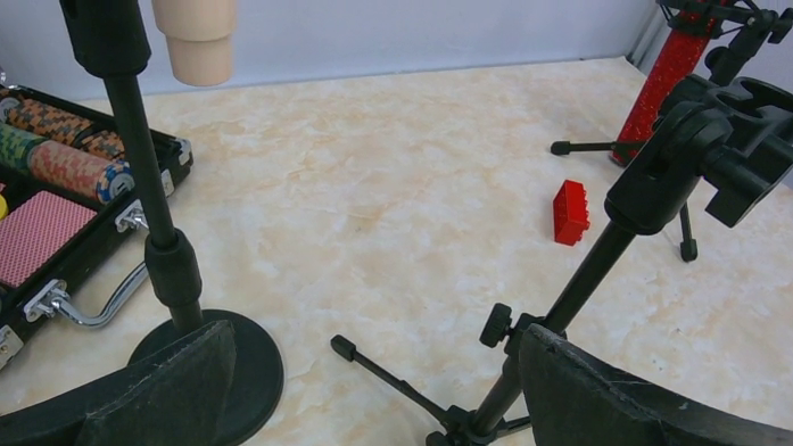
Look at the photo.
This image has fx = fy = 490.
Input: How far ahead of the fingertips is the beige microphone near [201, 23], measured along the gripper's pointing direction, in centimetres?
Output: Roughly 10.5cm.
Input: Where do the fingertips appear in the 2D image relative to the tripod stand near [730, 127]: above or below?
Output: Below.
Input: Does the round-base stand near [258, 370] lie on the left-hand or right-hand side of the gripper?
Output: Left.
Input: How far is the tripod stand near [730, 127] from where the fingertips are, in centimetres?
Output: Roughly 11.9cm.
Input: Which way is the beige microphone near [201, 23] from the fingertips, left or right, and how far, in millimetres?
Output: Left by 63mm.
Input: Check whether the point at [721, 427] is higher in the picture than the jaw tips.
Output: No.
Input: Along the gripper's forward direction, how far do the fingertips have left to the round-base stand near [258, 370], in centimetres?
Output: Roughly 9.2cm.
